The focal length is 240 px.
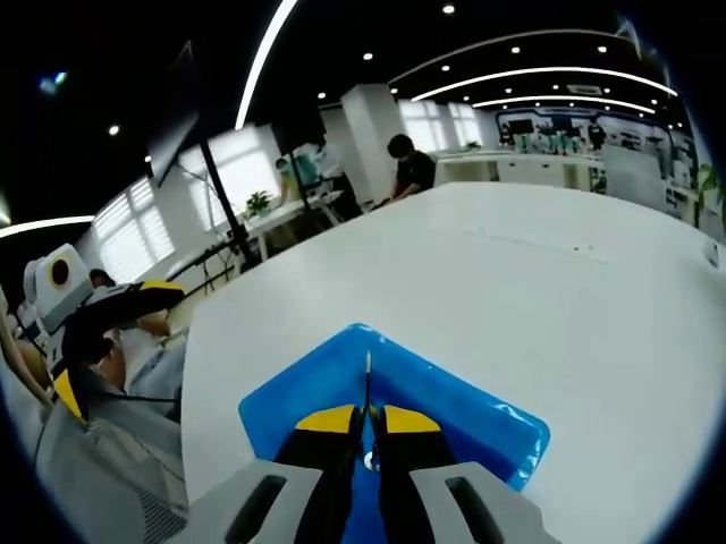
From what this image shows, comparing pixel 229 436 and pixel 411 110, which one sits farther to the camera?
pixel 411 110

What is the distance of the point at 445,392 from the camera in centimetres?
13.0

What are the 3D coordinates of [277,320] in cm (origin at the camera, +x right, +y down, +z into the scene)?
(-13.8, 4.6, 35.3)

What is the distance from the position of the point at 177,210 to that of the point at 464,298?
440.7 centimetres

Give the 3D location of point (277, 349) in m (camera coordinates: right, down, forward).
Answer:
(-0.114, 0.076, 0.287)

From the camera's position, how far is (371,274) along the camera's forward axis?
394 mm

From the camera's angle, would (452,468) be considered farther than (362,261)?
No

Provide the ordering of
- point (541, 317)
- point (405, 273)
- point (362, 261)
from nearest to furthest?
point (541, 317)
point (405, 273)
point (362, 261)

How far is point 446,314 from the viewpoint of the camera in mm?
257

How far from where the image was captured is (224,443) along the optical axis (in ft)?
0.559

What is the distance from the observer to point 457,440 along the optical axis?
12.9 centimetres

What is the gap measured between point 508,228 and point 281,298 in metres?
0.459

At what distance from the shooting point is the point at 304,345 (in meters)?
0.281

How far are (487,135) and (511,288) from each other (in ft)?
24.547

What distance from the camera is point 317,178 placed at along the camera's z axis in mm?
1674

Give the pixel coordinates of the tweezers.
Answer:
(368, 388)

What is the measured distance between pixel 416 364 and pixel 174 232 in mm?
4425

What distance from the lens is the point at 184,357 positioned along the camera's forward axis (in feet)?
1.992

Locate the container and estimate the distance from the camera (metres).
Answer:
[465,414], 0.120 metres
